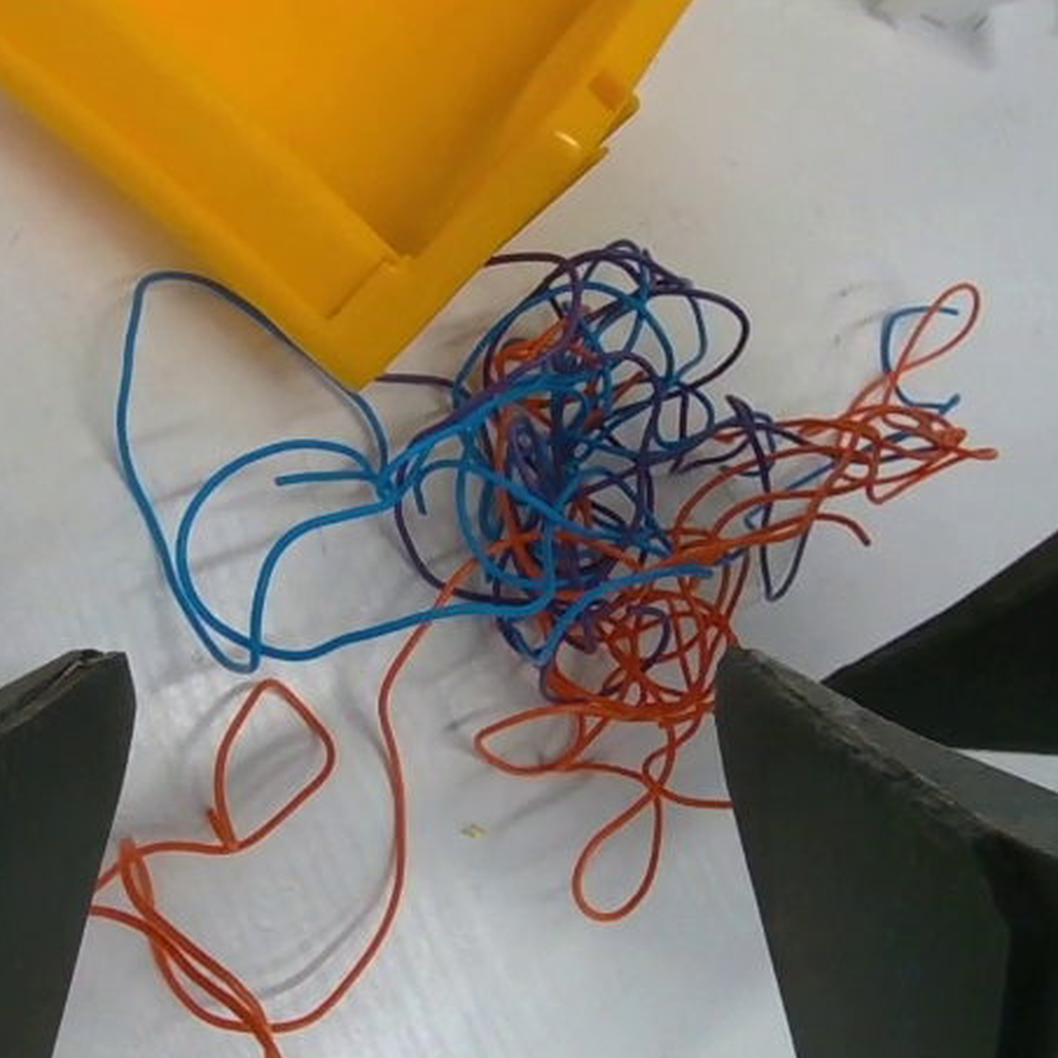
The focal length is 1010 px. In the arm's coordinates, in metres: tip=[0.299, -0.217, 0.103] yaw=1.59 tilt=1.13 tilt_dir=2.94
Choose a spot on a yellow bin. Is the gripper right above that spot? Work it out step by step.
Yellow bin: at (344, 124)
Where the gripper would land: (256, 709)
Offset right in the picture ≈ 0.015 m
Offset up in the picture ≈ 0.146 m
Picture right, in the arm's axes = (cos(yaw), sin(yaw)) = (cos(1.59), sin(1.59)) = (-0.019, 1.000)
Picture up, in the arm's axes = (-sin(yaw), cos(yaw)) = (-1.000, -0.019)
Move = offset right · picture right + offset up · picture up = 0.015 · (-0.019, 1.000) + 0.146 · (-1.000, -0.019) = (-0.146, 0.012) m
Goal = tip + move = (0.299, -0.217) + (-0.146, 0.012) = (0.153, -0.205) m
Length of the move = √((-0.146)² + 0.012²) = 0.146 m
Lined up (within 0.02 m)? 0.146 ≥ 0.02, so no
